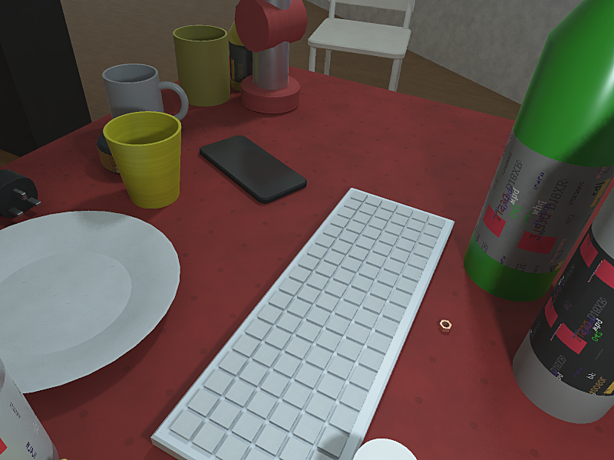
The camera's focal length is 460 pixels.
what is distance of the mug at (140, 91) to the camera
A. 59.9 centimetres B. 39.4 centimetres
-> A. 59.9 centimetres
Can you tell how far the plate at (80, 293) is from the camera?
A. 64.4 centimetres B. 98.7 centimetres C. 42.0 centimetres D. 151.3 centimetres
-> C. 42.0 centimetres
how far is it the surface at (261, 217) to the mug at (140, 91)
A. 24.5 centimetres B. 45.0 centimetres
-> A. 24.5 centimetres
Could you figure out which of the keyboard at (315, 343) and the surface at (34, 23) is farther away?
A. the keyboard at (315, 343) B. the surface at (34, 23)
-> B. the surface at (34, 23)
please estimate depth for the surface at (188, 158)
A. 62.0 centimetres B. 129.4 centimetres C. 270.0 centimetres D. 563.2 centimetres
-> A. 62.0 centimetres
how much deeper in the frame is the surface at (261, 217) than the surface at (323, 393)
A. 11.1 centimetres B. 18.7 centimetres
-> B. 18.7 centimetres
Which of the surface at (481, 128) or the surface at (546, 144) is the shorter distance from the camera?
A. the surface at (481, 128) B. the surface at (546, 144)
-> B. the surface at (546, 144)
